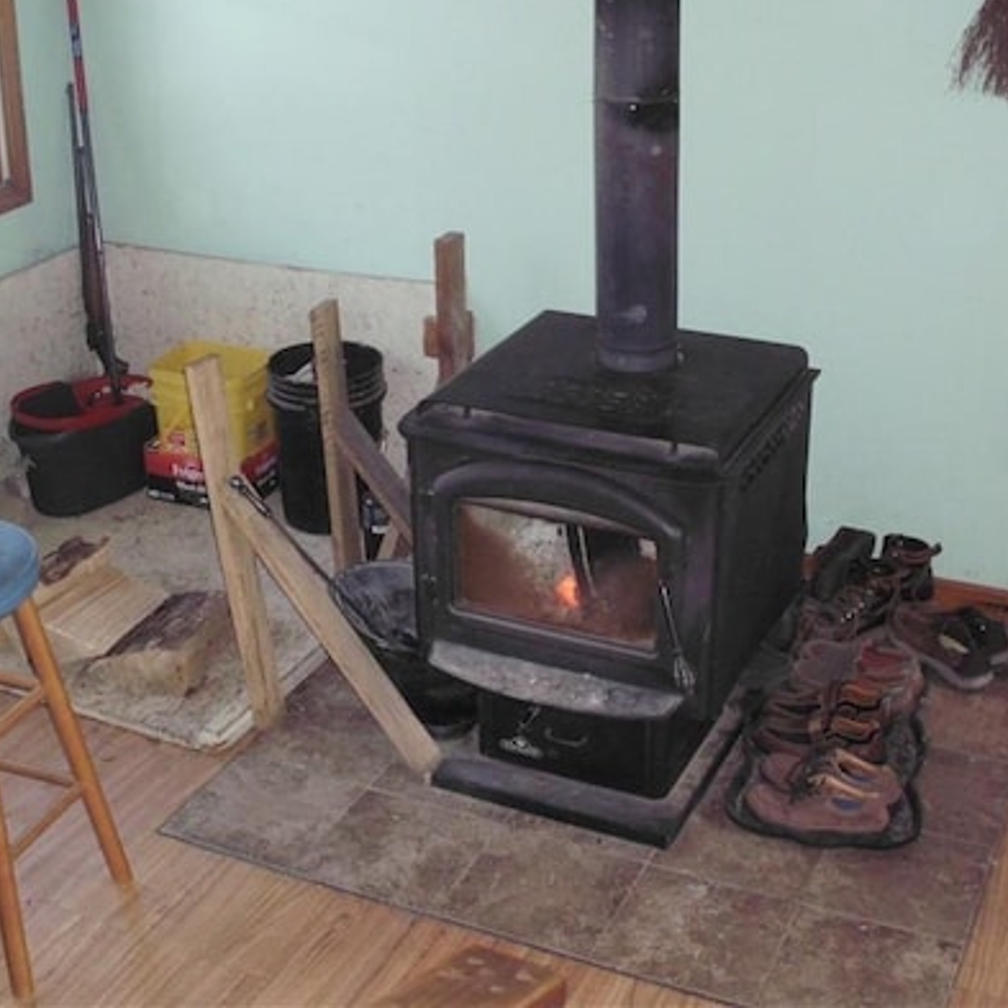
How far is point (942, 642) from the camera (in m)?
3.738
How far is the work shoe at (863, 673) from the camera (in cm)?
353.5
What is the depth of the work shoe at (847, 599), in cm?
374.6
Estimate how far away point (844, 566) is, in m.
3.848
